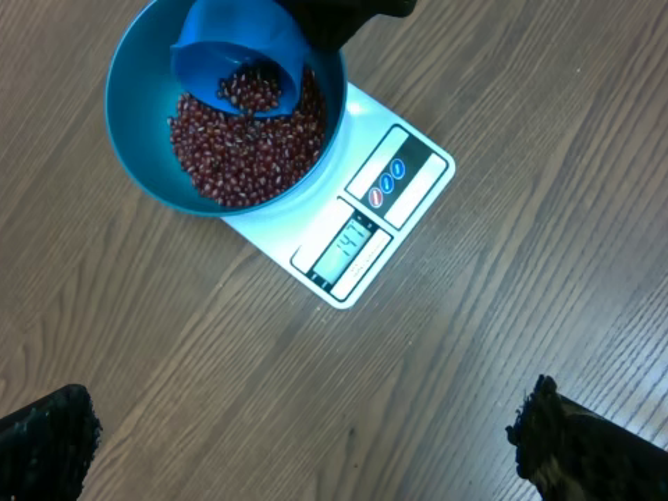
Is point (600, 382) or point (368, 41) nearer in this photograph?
point (600, 382)

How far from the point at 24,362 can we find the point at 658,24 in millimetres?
617

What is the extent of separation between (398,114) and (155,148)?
0.199m

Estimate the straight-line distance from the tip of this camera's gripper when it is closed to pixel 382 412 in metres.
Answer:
0.293

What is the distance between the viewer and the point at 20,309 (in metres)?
0.410

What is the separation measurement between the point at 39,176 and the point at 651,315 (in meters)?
0.542

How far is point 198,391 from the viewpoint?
38.5cm

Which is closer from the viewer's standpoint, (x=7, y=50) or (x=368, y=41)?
(x=368, y=41)

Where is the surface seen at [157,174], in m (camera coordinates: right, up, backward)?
(-0.130, 0.056, -0.328)

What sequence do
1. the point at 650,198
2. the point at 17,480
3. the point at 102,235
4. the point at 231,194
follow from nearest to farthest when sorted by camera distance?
the point at 17,480 < the point at 231,194 < the point at 650,198 < the point at 102,235

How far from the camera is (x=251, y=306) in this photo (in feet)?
1.265

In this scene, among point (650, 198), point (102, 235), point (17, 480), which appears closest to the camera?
point (17, 480)

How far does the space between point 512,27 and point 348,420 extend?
1.156ft

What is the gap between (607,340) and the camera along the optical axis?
354 mm

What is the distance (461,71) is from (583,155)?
0.119m

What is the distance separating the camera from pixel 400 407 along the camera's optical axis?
36.7 cm

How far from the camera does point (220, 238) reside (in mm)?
393

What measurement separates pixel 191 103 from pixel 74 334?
0.236 metres

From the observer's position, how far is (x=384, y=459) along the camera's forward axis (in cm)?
36.5

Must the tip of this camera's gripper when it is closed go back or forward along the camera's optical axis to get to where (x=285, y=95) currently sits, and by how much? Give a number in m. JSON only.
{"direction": "forward", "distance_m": 0.223}

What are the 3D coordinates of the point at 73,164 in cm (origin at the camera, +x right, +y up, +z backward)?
(-24.7, 8.1, -41.5)

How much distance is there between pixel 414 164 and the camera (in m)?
0.361

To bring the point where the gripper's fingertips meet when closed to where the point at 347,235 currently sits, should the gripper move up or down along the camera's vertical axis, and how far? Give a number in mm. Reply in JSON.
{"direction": "up", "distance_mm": 46}

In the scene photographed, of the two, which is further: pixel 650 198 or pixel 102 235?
pixel 102 235

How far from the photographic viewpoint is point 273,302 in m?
0.384

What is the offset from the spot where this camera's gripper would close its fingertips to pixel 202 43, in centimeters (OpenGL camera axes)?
(-7.6, 16.0, -17.6)

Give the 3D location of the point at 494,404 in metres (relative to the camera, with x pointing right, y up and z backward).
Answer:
(0.126, -0.121, -0.359)
